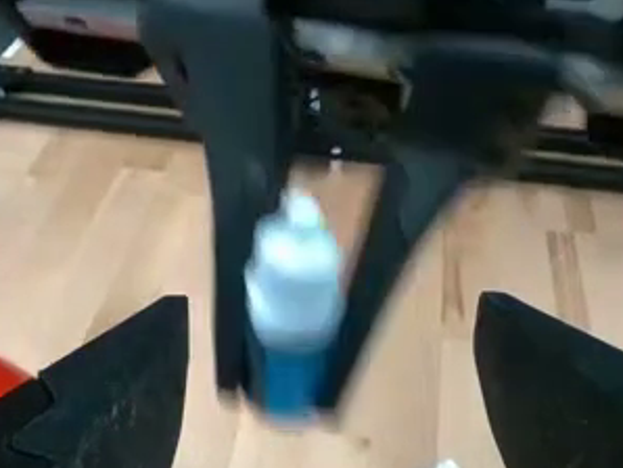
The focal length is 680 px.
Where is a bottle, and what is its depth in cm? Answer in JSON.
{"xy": [295, 301], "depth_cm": 13.1}
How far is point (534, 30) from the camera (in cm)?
15.1
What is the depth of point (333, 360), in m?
0.142
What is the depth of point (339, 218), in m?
0.655
